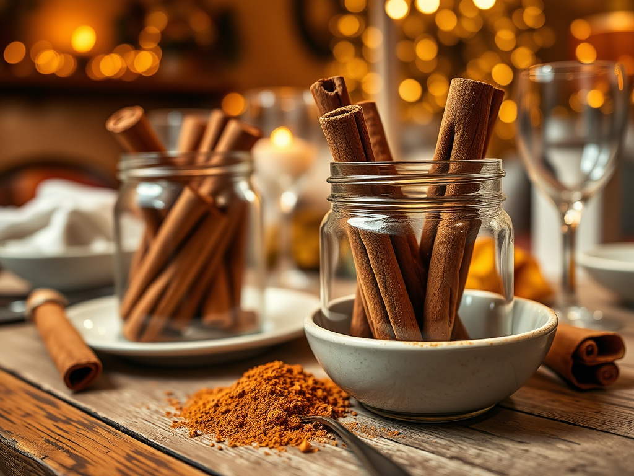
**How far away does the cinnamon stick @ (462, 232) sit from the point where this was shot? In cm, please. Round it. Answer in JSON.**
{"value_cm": 35}

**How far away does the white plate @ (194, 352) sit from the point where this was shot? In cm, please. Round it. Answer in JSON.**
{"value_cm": 42}

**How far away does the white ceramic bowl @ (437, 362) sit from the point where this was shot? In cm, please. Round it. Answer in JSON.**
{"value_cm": 33}

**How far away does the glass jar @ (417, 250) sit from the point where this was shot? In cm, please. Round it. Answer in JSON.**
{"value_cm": 36}

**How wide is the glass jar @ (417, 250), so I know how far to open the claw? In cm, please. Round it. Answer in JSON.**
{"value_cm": 7}

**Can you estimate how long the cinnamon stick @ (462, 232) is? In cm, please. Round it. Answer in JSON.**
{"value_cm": 10}

